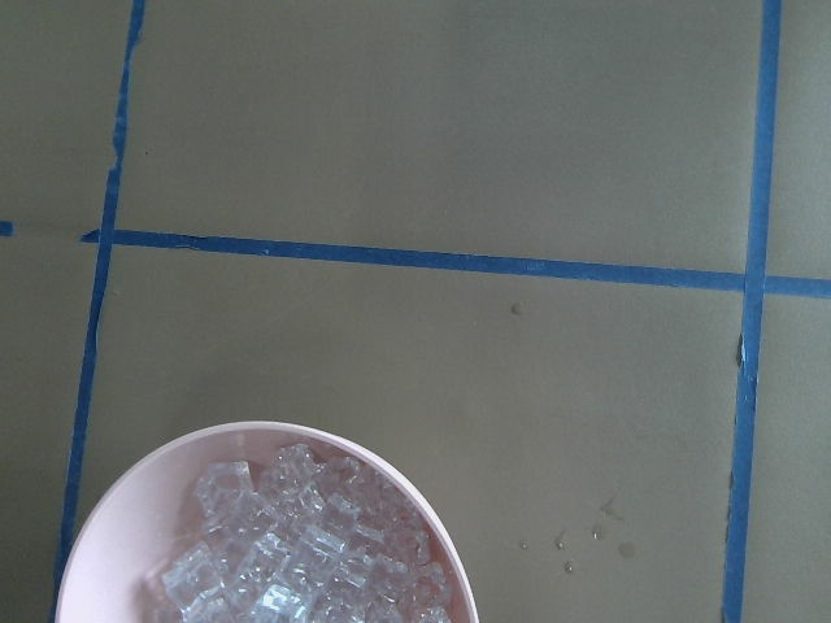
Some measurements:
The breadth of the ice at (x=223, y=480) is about 33 mm.
